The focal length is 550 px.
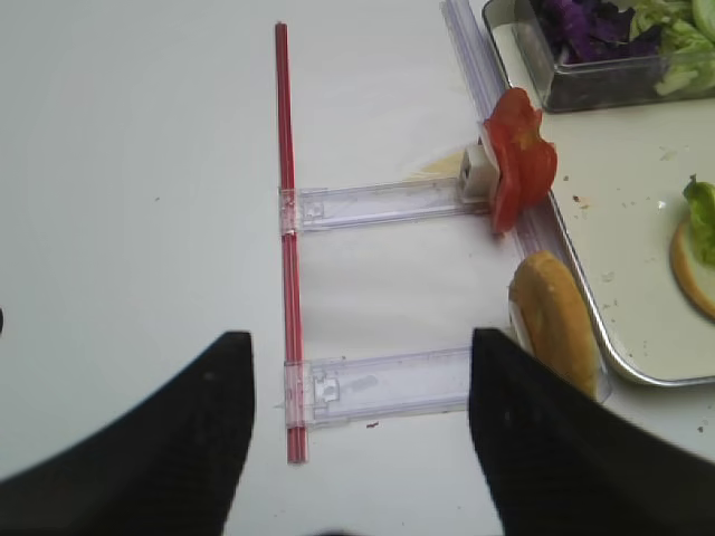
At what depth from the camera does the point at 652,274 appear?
337 mm

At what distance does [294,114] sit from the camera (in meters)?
0.411

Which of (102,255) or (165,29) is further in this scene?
(165,29)

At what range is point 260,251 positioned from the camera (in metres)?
0.352

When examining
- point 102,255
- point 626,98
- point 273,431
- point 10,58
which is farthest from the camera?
point 10,58

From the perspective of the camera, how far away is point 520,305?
0.283m

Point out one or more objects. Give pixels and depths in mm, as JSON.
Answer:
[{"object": "table", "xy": [134, 222], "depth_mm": 365}]

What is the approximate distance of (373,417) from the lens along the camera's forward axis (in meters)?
0.302

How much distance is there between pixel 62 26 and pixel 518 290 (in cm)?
42.7

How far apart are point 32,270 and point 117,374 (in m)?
0.096

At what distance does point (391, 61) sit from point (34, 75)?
0.921 feet

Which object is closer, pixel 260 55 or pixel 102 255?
pixel 102 255

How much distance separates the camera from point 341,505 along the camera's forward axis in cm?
28.2

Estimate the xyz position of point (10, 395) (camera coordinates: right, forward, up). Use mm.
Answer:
(-197, 312, -87)

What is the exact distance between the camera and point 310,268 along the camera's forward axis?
1.139ft

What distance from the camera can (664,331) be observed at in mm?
319

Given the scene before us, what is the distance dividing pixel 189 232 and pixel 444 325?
0.572 ft

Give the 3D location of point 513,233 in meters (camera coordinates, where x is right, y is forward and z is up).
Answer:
(0.100, 0.355, 0.006)
